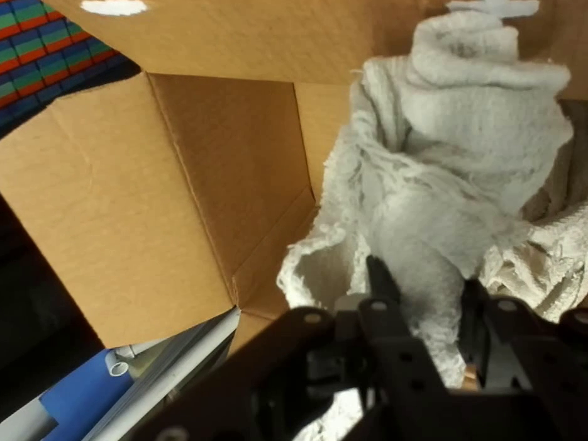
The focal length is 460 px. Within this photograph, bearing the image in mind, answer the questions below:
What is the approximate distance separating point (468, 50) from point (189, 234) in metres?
0.27

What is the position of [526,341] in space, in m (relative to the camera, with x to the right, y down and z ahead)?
(0.051, 0.027, 0.098)

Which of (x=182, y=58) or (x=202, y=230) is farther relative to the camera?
(x=202, y=230)

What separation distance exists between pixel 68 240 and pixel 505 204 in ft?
0.95

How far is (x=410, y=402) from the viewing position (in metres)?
0.08

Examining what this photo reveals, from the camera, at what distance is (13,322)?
2.003ft

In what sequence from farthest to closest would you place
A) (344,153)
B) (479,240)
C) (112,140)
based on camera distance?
(112,140)
(344,153)
(479,240)

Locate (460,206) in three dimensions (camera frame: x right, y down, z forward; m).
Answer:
(0.052, -0.005, 0.141)

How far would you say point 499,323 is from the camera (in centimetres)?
11.5

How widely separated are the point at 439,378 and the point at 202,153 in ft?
0.96

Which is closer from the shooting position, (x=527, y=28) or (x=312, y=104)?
(x=527, y=28)

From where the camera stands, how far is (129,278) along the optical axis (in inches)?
14.31

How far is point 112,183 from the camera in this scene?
32.3 centimetres

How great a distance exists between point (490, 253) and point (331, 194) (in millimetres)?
59

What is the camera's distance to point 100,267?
34.9 cm

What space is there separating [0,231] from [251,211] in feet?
1.16

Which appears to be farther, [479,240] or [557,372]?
[479,240]

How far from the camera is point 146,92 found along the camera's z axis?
30.5 cm

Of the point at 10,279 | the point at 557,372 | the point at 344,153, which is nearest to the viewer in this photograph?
the point at 557,372

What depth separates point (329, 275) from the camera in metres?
0.17

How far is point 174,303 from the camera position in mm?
392

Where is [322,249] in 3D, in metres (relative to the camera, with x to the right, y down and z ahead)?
(0.011, 0.011, 0.167)

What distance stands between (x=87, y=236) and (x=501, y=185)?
0.927 ft
